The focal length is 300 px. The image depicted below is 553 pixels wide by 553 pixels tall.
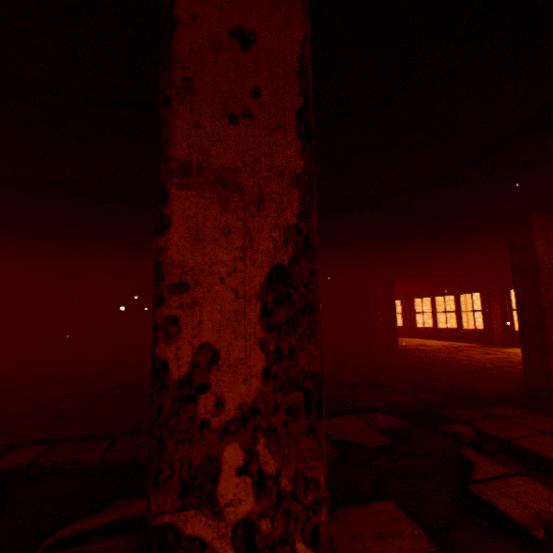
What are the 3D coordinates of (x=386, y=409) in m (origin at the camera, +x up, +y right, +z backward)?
(-1.74, 1.43, -3.88)

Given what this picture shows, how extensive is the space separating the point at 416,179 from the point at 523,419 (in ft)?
10.1

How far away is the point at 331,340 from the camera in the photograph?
885 cm

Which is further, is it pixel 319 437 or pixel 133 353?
pixel 133 353

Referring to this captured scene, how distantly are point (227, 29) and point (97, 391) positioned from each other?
5698 millimetres

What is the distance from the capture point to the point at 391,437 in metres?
3.20

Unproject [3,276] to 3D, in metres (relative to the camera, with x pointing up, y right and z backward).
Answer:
(0.00, -6.55, -7.30)

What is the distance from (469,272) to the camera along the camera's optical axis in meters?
10.3

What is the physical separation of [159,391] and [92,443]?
123 inches

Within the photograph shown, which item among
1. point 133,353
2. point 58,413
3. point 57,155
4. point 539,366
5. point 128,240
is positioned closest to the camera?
point 57,155

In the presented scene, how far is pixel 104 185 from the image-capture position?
3.45 m

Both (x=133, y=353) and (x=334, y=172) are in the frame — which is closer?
(x=334, y=172)

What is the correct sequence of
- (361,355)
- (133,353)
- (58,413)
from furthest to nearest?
1. (361,355)
2. (133,353)
3. (58,413)

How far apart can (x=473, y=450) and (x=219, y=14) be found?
11.4 ft

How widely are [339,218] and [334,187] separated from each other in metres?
1.01

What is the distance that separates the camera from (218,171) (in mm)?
747

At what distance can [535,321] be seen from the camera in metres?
4.46

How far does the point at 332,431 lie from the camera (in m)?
3.15

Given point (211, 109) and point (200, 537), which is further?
point (211, 109)

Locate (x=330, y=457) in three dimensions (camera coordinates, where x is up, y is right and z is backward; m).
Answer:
(-1.62, 0.49, -2.67)

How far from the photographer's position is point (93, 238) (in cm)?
552

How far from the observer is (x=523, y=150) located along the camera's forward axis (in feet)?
9.04

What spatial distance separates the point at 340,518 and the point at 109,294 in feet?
25.0
